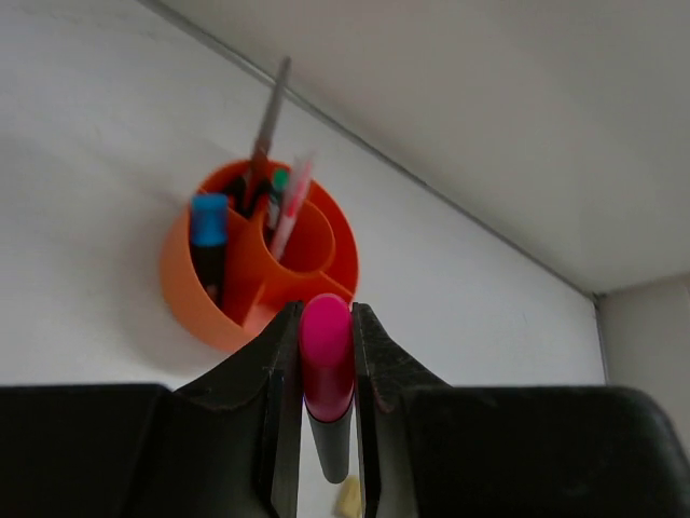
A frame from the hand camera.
Could you figure out which of the spot at (x=364, y=19) and the spot at (x=234, y=180) is farther away?
The spot at (x=364, y=19).
Guess how far the spot at (x=357, y=168) is from the lens.
544 mm.
Say whether the spot at (x=293, y=312) is located less than 100 mm from the camera that shot this.
No.
